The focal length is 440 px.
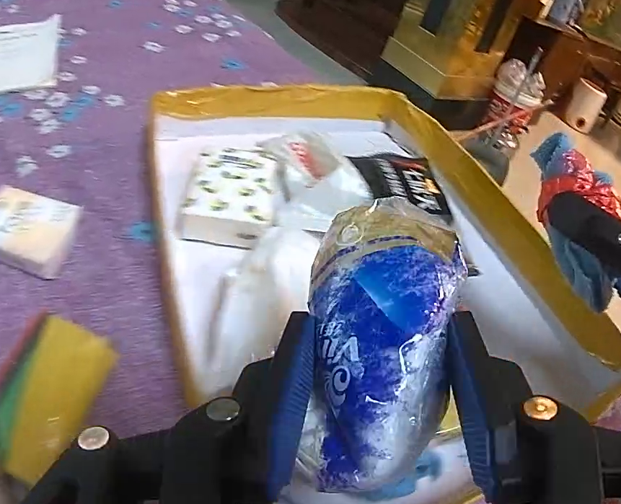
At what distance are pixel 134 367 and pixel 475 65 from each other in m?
2.247

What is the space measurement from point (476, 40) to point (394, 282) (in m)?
2.157

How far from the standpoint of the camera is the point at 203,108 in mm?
329

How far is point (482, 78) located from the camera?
210.9 centimetres

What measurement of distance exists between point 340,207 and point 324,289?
6.06 inches

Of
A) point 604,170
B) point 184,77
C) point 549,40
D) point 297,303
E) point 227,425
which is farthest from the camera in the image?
point 604,170

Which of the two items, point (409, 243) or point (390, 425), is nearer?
point (390, 425)

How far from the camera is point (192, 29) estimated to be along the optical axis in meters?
0.518

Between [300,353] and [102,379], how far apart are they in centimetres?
13.0

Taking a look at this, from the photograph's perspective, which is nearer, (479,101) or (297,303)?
(297,303)

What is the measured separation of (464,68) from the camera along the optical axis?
196.7 cm

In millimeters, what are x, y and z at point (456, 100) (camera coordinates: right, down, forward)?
(753, -789, 2126)

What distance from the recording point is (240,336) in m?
0.189

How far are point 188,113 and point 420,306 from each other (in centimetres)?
27.6

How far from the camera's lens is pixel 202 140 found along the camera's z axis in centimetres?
34.0

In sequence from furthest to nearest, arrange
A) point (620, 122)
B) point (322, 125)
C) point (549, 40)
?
point (620, 122) → point (549, 40) → point (322, 125)

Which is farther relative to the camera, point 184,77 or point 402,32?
point 402,32

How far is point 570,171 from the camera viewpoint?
0.172 meters

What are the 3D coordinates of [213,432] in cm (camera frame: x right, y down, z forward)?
(-1.9, 3.4, 7.7)

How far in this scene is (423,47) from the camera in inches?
77.80

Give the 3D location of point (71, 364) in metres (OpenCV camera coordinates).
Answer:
(-0.110, 0.053, 0.177)

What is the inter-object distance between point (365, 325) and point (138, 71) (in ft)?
1.349

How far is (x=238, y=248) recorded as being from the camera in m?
0.273
